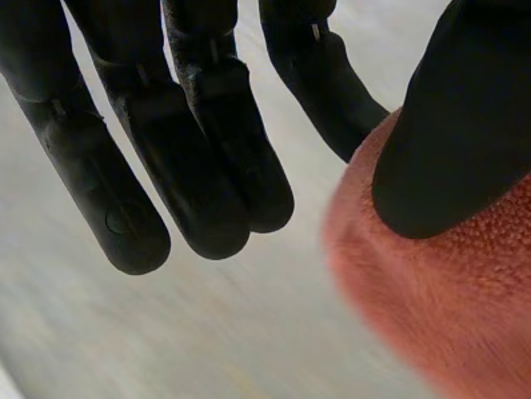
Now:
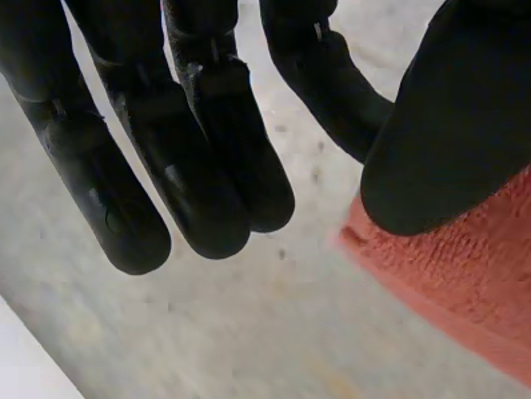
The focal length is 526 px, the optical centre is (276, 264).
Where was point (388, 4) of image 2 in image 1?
[355, 42]
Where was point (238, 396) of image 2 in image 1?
out of view
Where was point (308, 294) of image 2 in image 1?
[248, 318]
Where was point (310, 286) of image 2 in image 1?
[250, 310]
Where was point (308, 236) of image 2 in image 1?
[254, 262]
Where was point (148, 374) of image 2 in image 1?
[88, 380]
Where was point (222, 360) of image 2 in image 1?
[159, 374]
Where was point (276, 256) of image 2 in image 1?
[222, 278]
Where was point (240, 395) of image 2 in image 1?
out of view
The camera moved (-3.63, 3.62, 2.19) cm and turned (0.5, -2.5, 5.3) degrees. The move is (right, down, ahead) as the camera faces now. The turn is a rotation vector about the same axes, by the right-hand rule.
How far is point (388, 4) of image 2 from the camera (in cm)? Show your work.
Match in image 1: (355, 42)
Lens distortion: small
With the camera's turn undone = (355, 42) rotated by (-0.5, 2.5, -5.3) degrees = (357, 39)
Disparity in y = 39 − 4 = 35 px
Pixels from centre = 39 − 264 = -225 px
Depth = (focal length × move down − pixels from centre × move ahead) ÷ disparity = (526 × 3.62 − (-225) × 2.19) ÷ 35 = (1904.12 − (-492.75)) ÷ 35 = 2396.87 ÷ 35 = 68.5 cm
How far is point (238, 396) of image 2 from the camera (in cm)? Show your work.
Match in image 1: out of view, so can't triangulate
Depth by eye ≈ 59.1 cm
